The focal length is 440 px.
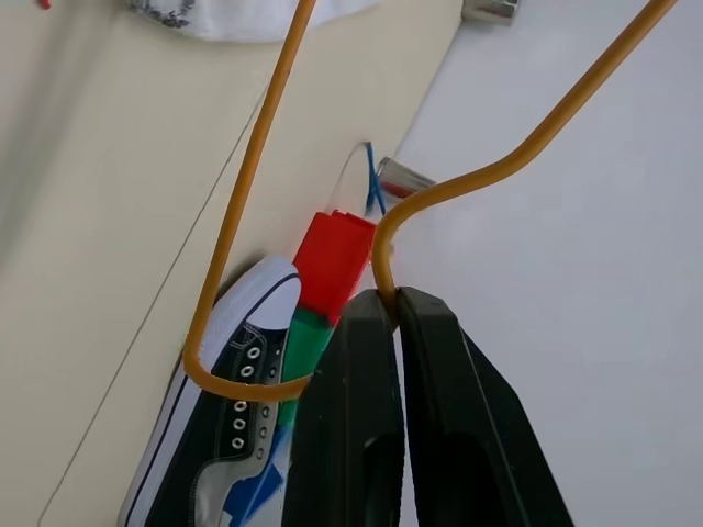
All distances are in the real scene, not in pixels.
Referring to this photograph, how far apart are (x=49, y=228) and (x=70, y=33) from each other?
0.078 m

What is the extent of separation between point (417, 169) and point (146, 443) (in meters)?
0.517

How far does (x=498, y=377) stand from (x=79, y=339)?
227 mm

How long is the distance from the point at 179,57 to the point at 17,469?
0.227 meters

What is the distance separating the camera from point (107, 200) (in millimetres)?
201

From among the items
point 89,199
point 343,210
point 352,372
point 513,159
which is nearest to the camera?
point 352,372

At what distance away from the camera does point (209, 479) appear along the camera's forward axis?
0.371m

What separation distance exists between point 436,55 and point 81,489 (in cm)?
68.3

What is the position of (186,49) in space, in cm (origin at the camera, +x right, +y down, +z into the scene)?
(-7.6, -10.2, 20.5)

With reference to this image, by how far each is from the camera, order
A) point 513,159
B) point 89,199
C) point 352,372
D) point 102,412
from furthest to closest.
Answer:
1. point 102,412
2. point 89,199
3. point 513,159
4. point 352,372

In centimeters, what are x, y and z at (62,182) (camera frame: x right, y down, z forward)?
(-11.7, -3.3, 17.6)

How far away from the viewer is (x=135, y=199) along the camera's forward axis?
21.8 centimetres

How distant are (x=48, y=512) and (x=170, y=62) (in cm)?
27.5

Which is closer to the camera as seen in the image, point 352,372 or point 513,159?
point 352,372

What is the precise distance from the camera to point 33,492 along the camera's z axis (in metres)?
0.245

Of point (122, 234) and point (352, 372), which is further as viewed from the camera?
point (122, 234)

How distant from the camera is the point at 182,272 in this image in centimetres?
28.4

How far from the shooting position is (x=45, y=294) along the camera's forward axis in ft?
0.635

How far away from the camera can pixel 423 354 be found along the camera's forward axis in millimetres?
70

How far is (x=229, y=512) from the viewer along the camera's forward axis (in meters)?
0.434

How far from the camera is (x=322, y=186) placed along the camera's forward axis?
1.497 ft

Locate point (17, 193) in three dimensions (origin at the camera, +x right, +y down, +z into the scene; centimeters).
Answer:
(-12.5, -2.6, 16.2)
